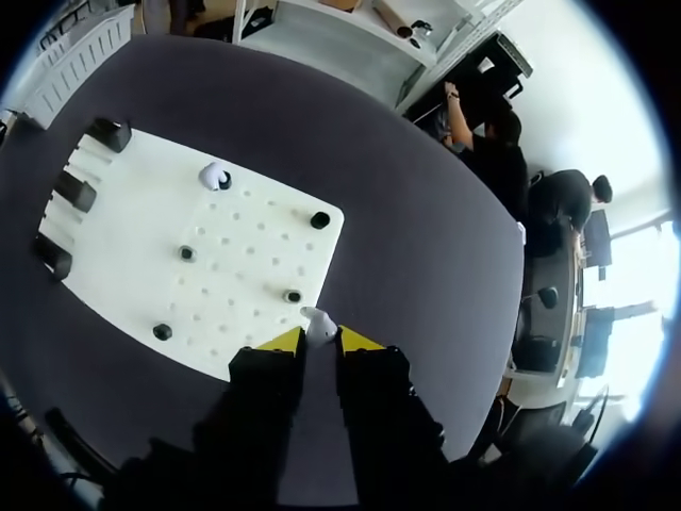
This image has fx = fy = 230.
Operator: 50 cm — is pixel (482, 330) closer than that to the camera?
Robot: Yes.
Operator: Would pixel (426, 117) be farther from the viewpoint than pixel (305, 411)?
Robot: Yes.
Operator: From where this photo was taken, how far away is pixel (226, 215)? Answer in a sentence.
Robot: The camera sees pixel (226, 215) at a depth of 15.4 cm.
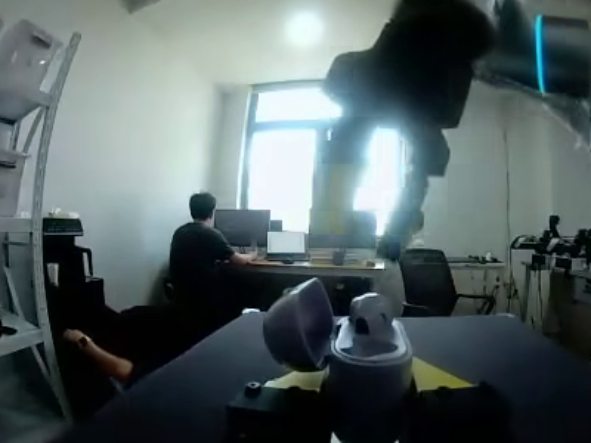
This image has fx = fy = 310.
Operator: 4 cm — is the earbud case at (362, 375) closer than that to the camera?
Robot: No.
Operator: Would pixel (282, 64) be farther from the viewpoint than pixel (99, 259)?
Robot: Yes.
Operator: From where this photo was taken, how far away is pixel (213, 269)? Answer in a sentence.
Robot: The camera sees pixel (213, 269) at a depth of 210.1 cm.
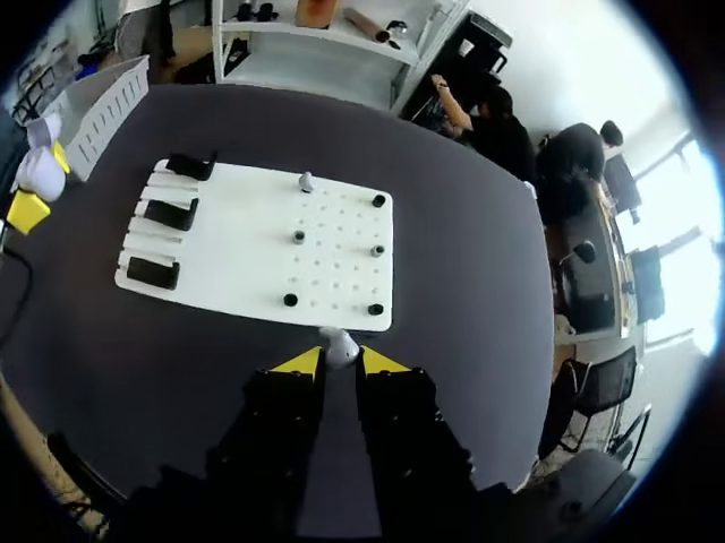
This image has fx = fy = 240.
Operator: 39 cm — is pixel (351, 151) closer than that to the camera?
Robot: Yes.
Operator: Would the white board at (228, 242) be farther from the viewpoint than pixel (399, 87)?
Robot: No.
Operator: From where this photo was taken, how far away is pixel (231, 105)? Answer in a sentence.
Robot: The camera sees pixel (231, 105) at a depth of 26.3 cm.
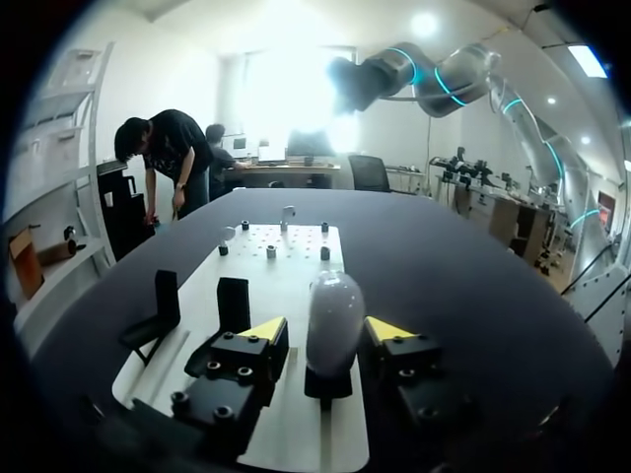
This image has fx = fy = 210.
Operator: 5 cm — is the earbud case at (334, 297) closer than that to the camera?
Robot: No.
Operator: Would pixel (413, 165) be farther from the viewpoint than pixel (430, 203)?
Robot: Yes.
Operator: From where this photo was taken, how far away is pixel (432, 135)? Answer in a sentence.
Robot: The camera sees pixel (432, 135) at a depth of 240.8 cm.
